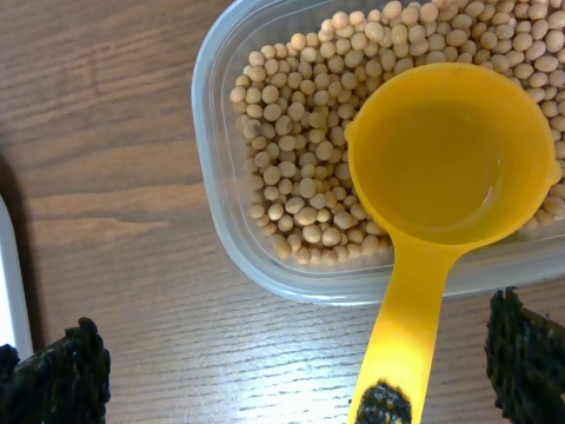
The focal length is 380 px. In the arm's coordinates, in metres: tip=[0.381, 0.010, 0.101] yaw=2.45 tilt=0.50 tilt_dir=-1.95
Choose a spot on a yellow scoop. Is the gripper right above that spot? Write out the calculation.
Yellow scoop: at (456, 170)
Going straight down, the gripper lands at: (304, 309)
Offset right in the image ≈ 0.057 m
Offset up in the image ≈ 0.052 m
Image right, in the arm's axes = (cos(yaw), sin(yaw)) = (cos(2.45), sin(2.45)) = (-0.770, 0.638)
Image up, in the arm's axes = (-sin(yaw), cos(yaw)) = (-0.638, -0.770)
Move = offset right * image right + offset up * image up = 0.057 * (-0.770, 0.638) + 0.052 * (-0.638, -0.770) = (-0.077, -0.004) m
Target = tip + move = (0.381, 0.010) + (-0.077, -0.004) = (0.304, 0.006) m
Distance to move = sqrt((-0.077)^2 + (-0.004)^2) = 0.077 m
Lined up (within 0.02 m)? 0.077 >= 0.02, so no
